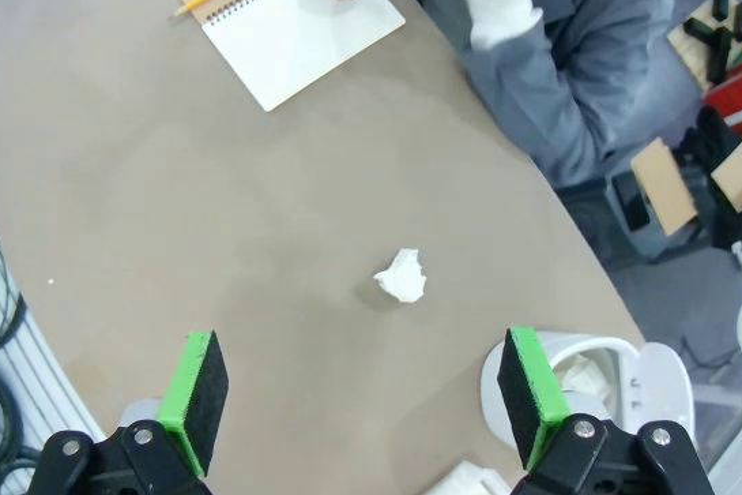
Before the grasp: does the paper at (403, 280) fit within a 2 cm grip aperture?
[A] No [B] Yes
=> A
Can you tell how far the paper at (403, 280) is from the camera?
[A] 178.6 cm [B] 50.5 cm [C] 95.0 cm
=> B
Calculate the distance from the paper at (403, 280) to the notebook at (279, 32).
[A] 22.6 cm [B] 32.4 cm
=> B
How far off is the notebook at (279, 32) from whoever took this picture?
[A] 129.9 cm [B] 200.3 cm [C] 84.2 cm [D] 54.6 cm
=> D
